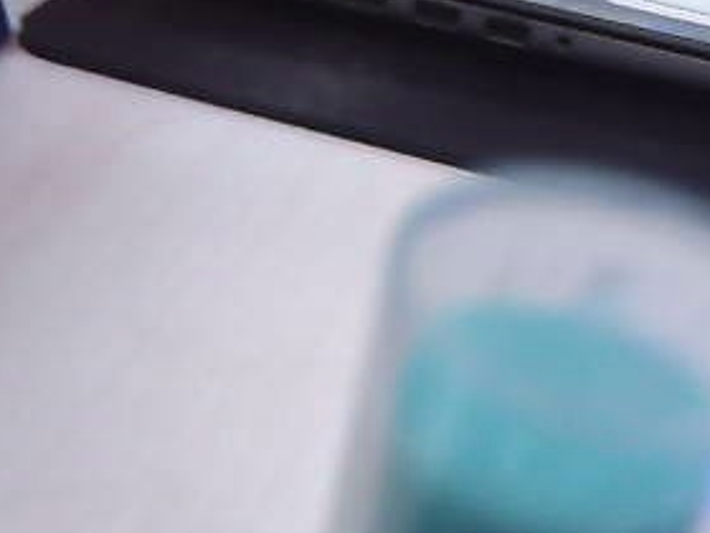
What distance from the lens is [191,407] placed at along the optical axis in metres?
0.21

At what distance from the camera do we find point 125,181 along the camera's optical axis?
266 mm

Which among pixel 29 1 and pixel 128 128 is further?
pixel 29 1

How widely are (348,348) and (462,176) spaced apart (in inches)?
2.90

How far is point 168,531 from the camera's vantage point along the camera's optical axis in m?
0.18

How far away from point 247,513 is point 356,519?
0.02 meters

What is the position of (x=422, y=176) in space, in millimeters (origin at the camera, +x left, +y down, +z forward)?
(-16, -22, 283)

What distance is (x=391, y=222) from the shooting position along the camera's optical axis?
0.872 feet

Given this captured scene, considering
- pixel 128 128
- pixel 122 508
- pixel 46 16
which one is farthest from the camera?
pixel 46 16

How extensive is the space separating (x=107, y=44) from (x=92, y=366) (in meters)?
0.12

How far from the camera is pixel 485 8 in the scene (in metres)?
0.32

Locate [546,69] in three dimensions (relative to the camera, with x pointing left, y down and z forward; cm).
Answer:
(-5.4, -5.5, 32.8)

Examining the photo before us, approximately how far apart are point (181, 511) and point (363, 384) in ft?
0.15

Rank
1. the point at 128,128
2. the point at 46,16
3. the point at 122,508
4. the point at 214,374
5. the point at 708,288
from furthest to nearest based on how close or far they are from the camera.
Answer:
the point at 46,16 > the point at 128,128 > the point at 708,288 > the point at 214,374 > the point at 122,508

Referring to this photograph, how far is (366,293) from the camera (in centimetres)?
24.2

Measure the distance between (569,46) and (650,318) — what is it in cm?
10.6

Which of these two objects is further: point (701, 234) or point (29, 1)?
point (29, 1)

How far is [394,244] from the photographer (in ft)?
0.84

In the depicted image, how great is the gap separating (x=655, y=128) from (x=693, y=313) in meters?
0.08

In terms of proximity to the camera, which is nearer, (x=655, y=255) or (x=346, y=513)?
(x=346, y=513)

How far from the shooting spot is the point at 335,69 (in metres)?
0.32

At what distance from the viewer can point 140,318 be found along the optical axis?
0.748 feet

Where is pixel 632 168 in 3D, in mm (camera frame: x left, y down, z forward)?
(-70, -25, 290)
